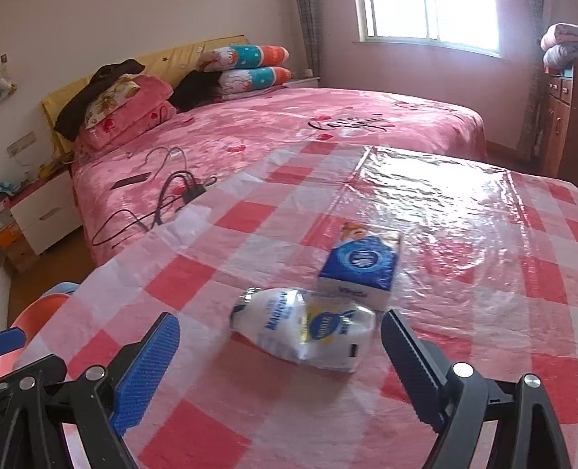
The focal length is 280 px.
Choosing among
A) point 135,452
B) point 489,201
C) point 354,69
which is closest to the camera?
point 135,452

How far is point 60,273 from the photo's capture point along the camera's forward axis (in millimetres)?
1183

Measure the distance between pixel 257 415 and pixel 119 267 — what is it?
19.4 cm

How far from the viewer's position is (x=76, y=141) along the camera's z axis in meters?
1.259

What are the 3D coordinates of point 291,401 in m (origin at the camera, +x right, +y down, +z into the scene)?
(0.002, 0.100, 0.143)

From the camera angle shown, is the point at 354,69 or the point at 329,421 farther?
the point at 354,69

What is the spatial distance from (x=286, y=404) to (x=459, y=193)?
0.313m

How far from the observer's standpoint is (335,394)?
143 mm

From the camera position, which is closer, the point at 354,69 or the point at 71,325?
the point at 71,325

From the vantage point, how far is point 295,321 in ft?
0.552

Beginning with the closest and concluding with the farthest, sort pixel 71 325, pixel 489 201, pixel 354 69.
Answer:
1. pixel 71 325
2. pixel 489 201
3. pixel 354 69

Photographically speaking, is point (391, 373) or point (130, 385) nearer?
point (130, 385)

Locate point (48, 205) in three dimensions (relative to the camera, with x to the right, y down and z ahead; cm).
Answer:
(-153.7, -20.1, 124.8)

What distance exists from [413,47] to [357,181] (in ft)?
8.119

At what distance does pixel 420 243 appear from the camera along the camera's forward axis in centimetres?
24.1

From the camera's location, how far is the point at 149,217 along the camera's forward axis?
1.783 ft

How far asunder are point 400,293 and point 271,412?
0.422ft

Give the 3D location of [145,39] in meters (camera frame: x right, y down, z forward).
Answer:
(-1.153, -1.601, 1.590)

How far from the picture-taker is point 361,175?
0.366m

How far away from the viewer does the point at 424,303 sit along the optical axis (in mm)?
186

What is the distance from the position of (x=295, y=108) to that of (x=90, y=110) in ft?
3.897

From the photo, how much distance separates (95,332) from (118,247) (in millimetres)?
323

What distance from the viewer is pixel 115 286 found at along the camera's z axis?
223 mm
